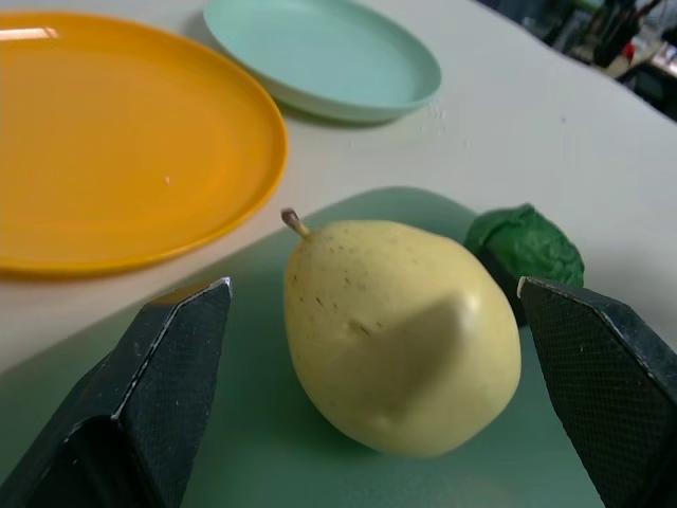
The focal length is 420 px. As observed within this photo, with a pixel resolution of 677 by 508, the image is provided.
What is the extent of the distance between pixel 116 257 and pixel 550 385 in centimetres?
16.5

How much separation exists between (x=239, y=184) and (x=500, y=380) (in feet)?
0.535

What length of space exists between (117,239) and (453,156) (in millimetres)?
242

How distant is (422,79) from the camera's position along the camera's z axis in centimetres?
36.2

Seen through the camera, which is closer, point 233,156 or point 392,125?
point 233,156

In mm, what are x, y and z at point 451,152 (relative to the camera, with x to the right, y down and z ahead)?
(88, -80, 324)

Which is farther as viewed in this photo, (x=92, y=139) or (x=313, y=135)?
(x=313, y=135)

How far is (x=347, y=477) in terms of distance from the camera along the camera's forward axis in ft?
0.461

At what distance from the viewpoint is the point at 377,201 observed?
0.255m

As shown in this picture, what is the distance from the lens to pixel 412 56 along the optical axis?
0.390m

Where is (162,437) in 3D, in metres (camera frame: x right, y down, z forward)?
(-0.028, 0.029, 0.065)

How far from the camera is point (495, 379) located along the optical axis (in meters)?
0.118

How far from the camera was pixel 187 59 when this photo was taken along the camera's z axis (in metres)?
0.283

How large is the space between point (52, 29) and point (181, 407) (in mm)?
295

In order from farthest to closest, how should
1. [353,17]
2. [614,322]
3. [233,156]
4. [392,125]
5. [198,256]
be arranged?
[353,17], [392,125], [233,156], [198,256], [614,322]

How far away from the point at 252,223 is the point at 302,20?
0.275 m

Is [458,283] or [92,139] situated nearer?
[458,283]

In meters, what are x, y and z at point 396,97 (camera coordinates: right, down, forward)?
(0.048, -0.130, 0.343)

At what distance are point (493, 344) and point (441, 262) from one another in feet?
0.090

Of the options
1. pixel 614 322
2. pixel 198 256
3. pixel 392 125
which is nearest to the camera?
pixel 614 322

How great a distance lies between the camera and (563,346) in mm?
84

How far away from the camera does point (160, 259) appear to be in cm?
17.7

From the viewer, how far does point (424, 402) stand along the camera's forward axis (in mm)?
115
